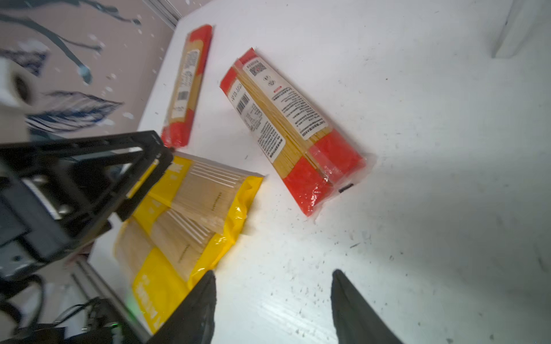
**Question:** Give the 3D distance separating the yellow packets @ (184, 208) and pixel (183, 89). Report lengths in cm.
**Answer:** 25.6 cm

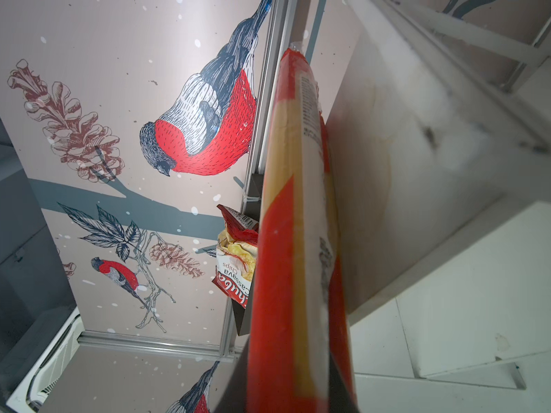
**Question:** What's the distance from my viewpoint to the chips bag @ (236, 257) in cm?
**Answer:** 53.2 cm

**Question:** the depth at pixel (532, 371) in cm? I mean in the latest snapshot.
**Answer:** 29.4 cm

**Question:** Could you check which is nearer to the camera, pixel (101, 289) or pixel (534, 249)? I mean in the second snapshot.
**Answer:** pixel (534, 249)

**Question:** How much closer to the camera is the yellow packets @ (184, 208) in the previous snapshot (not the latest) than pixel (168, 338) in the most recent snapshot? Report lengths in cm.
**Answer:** 64.6 cm

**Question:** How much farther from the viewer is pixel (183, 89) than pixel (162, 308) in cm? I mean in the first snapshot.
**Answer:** 14.6 cm

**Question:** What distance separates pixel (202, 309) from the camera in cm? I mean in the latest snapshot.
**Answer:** 84.6 cm

